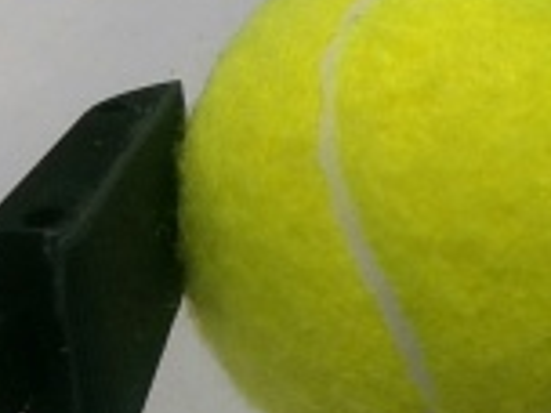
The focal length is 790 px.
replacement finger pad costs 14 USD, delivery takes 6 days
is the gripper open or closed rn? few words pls Can't tell, only one finger visible
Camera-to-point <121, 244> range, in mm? 87 mm
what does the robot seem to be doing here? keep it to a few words Touching or grasping a ball
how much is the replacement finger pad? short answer 14 USD
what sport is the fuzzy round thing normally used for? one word Tennis
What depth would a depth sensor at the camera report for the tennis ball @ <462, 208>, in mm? 75 mm
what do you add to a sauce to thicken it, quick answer A cornstarch slurry or a roux
